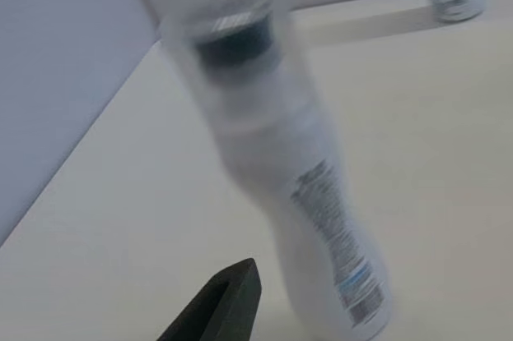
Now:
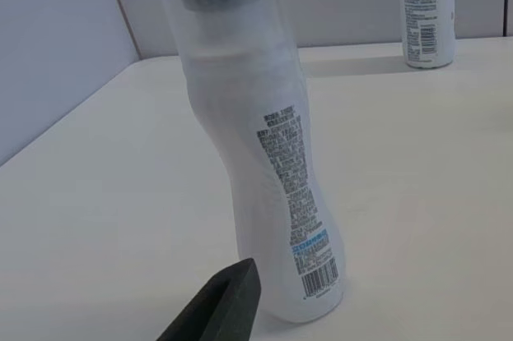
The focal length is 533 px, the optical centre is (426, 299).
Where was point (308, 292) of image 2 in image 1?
[356, 320]
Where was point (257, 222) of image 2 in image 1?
[301, 267]
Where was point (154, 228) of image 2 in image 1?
[201, 242]
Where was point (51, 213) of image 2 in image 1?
[103, 231]
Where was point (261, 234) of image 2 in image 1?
[307, 279]
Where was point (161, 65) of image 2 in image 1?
hidden
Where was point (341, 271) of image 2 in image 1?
[386, 293]
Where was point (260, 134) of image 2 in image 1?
[296, 194]
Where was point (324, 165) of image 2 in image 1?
[358, 156]
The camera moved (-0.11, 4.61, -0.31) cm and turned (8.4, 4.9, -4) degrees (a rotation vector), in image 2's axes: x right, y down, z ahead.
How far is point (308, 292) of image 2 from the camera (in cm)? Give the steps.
Match in image 1: (356, 320)
Lens distortion: small
Without the rotation = (356, 320) rotated by (-8.4, -4.9, 4) degrees = (303, 393)
Disparity in y = 393 - 292 = 101 px
Pixels from centre = 393 - 299 = 94 px
Depth = (focal length * move down - pixels from centre * move ahead) / disparity = (533 * 4.61 - 94 * (-0.31)) / 101 = (2457.13 - (-29.14)) / 101 = 2486.27 / 101 = 24.6 cm
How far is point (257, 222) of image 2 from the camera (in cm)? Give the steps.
Match in image 1: (301, 267)
Lens distortion: small
Without the rotation = (301, 267) rotated by (-8.4, -4.9, 4) degrees = (252, 335)
Disparity in y = 335 - 222 = 113 px
Pixels from centre = 335 - 299 = 36 px
Depth = (focal length * move down - pixels from centre * move ahead) / disparity = (533 * 4.61 - 36 * (-0.31)) / 113 = (2457.13 - (-11.16)) / 113 = 2468.29 / 113 = 21.8 cm
